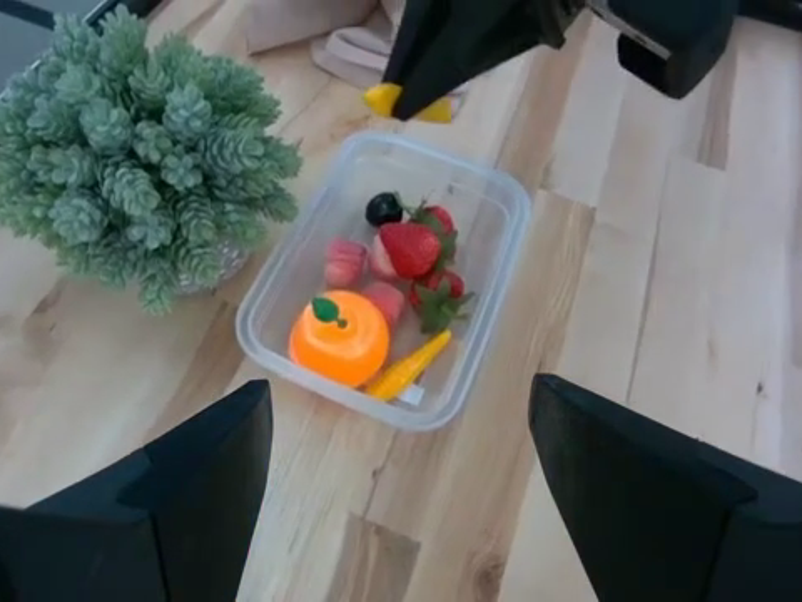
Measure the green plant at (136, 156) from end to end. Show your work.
Physical size ≈ 13.2 cm
Edge pixels: (45, 246), (235, 60)
Apparent size = √((235 − 45)² + (246 − 60)²) = 266 px
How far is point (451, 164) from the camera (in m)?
0.346
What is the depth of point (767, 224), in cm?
39.4
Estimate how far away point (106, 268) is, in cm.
25.7
